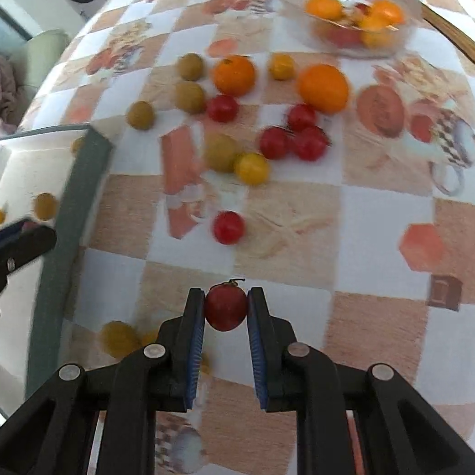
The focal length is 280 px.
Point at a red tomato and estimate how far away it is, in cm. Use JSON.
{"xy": [275, 138], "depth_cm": 17.2}
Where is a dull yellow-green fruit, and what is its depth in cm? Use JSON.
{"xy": [189, 93], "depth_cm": 20.5}
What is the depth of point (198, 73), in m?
0.223
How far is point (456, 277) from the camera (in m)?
0.128
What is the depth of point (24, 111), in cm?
59.5
